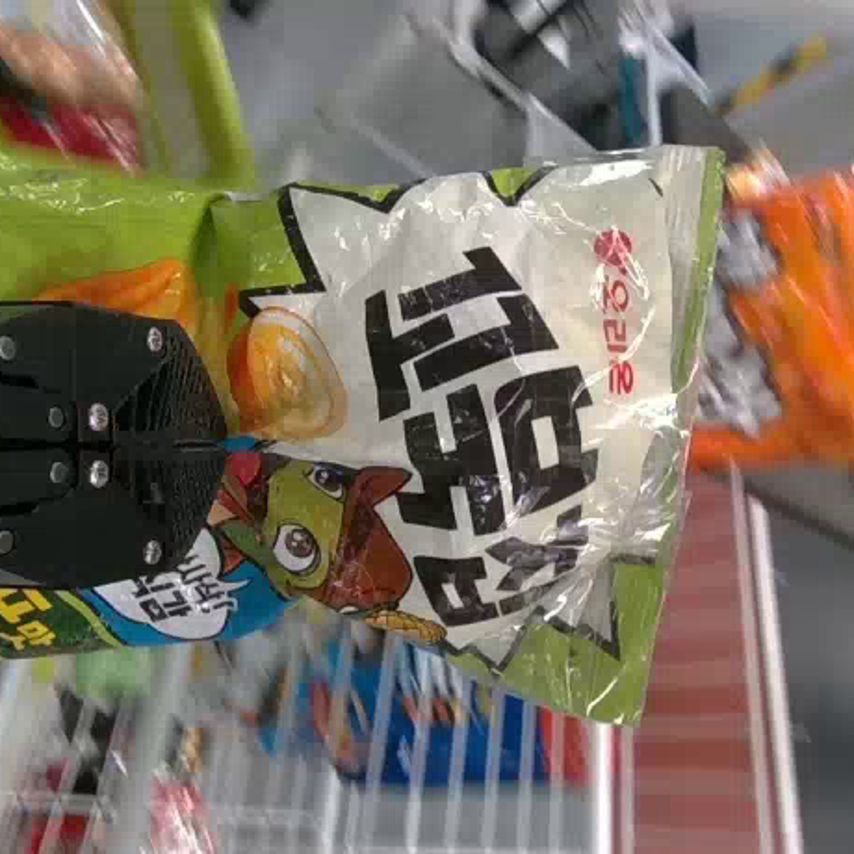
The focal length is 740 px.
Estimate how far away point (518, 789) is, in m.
0.408
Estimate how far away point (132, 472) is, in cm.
13.4
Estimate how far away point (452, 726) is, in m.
0.409
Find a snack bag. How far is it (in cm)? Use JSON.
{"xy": [799, 370], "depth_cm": 35.9}
